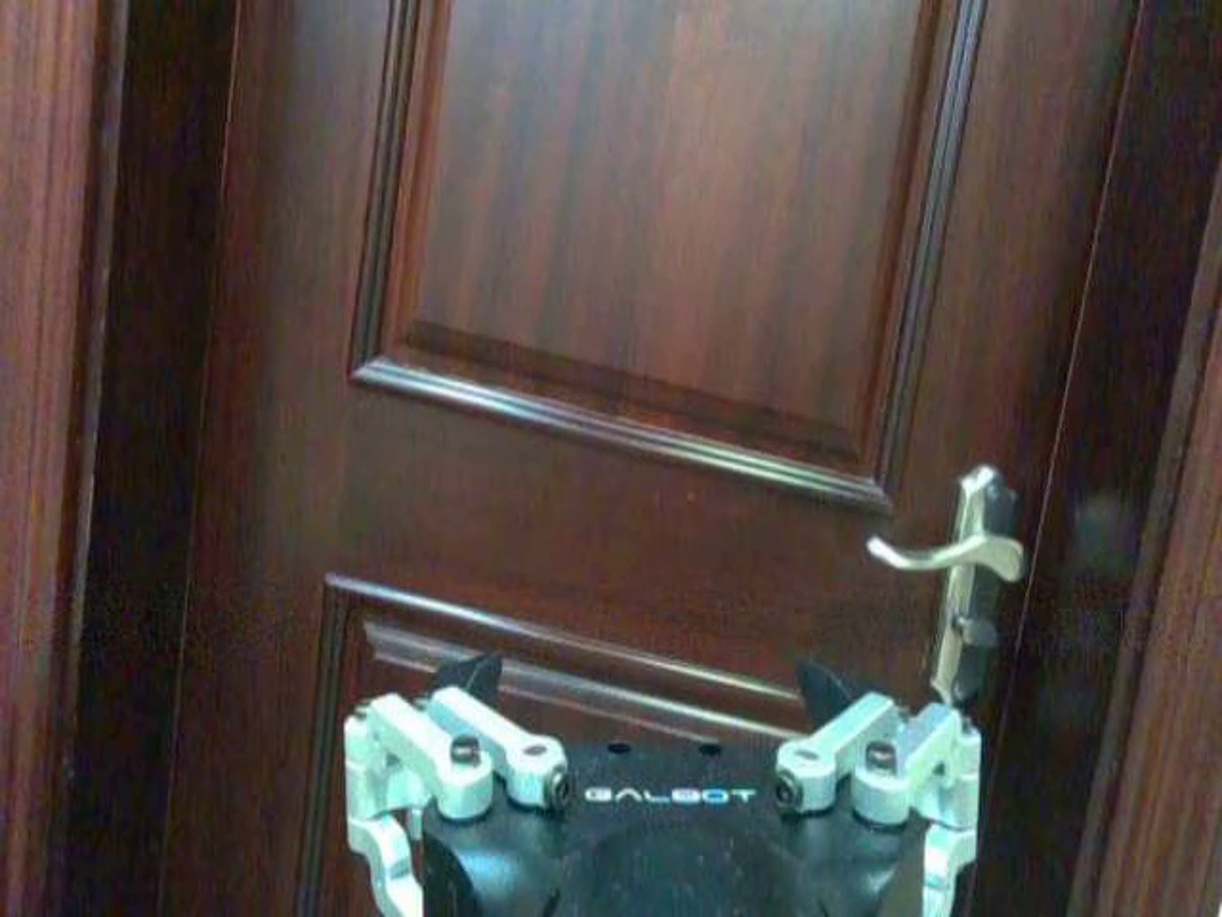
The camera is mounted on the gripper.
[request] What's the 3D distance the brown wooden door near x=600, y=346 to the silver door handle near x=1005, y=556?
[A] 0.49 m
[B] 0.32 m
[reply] B
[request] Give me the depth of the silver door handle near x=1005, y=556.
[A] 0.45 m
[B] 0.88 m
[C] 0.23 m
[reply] A
